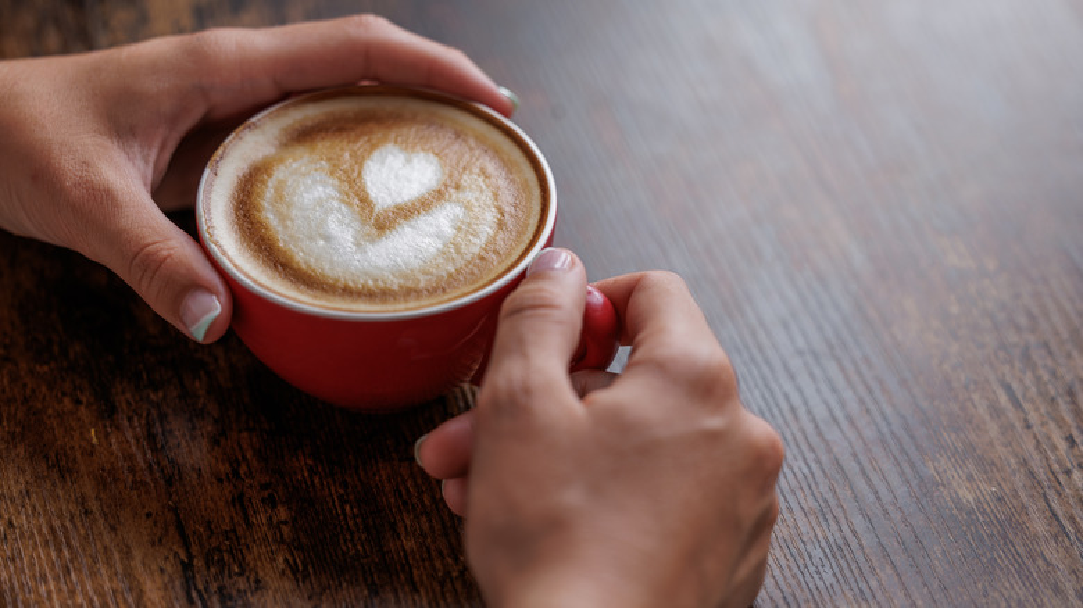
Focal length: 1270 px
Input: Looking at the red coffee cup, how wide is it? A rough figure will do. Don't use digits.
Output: ten centimetres
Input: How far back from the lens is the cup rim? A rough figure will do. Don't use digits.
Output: thirty-two centimetres
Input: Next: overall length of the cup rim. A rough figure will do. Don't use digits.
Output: ten centimetres
